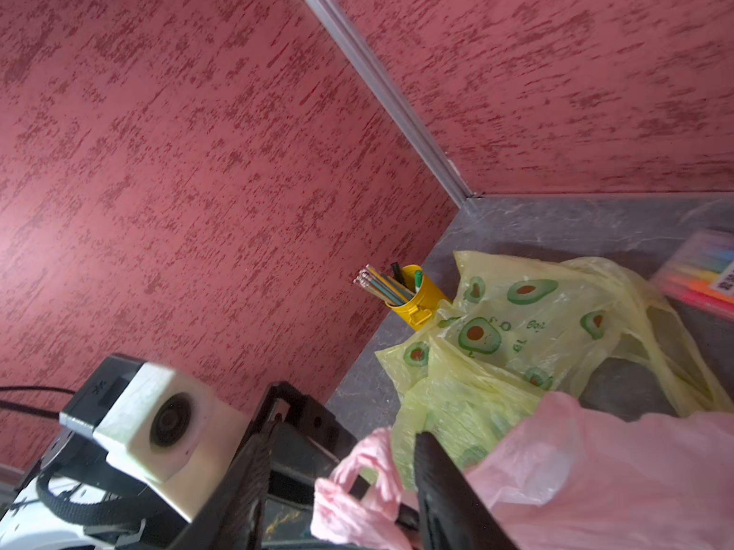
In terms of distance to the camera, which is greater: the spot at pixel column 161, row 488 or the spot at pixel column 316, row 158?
spot at pixel column 316, row 158
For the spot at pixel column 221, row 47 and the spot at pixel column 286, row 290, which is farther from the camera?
spot at pixel column 286, row 290
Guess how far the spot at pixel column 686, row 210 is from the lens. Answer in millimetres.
488
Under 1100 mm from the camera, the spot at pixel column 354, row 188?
yep
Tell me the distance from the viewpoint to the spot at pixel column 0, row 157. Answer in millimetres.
442
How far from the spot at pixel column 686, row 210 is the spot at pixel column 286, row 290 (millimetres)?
673
